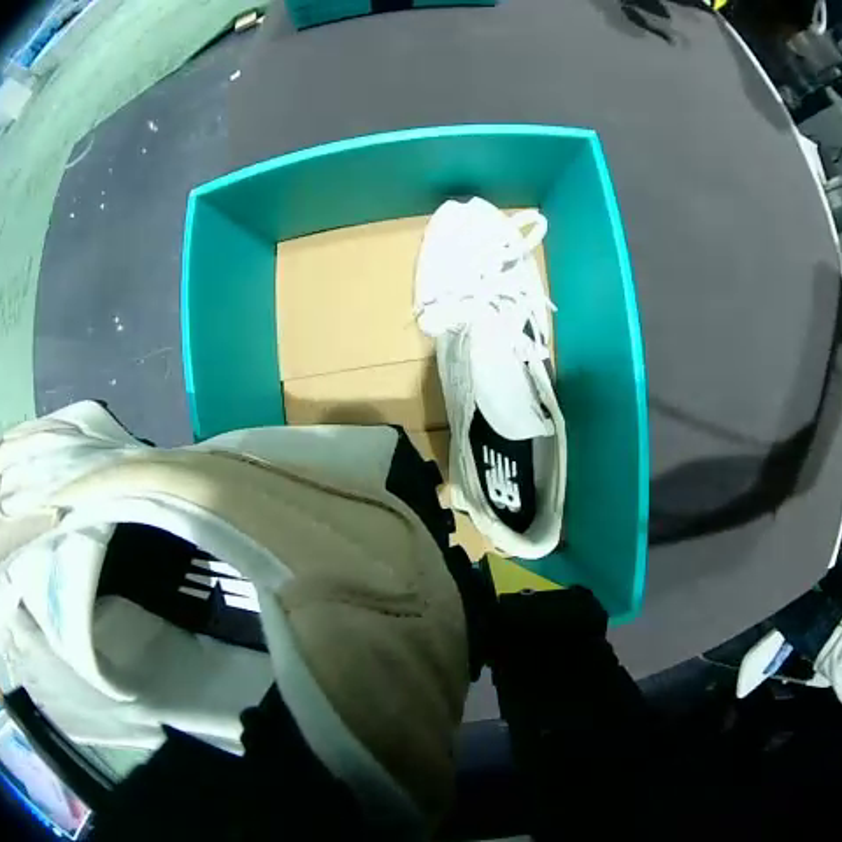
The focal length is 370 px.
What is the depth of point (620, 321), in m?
0.22
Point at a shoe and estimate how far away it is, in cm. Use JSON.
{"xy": [499, 388], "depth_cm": 23.2}
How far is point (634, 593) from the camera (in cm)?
23.6
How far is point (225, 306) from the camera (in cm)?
23.6
